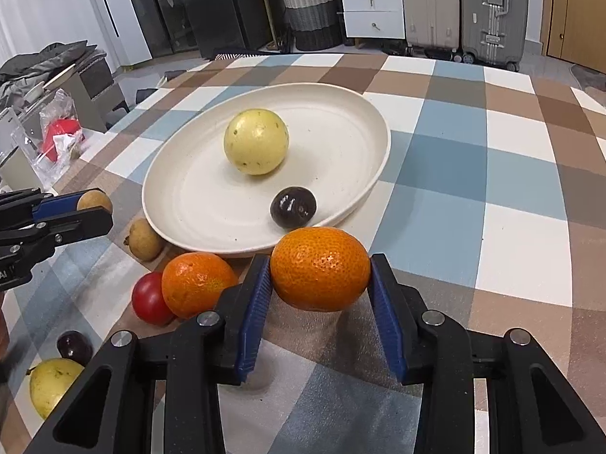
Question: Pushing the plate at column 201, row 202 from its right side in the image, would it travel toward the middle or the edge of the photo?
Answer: the edge

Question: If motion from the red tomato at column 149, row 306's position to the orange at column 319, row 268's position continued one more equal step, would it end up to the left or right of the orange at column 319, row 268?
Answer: right

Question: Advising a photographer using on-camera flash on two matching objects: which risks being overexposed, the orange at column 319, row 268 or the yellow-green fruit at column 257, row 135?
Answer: the orange

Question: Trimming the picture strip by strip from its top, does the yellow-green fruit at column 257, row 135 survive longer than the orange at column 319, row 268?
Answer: no

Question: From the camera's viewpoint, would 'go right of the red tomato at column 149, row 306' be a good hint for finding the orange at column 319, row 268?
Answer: yes

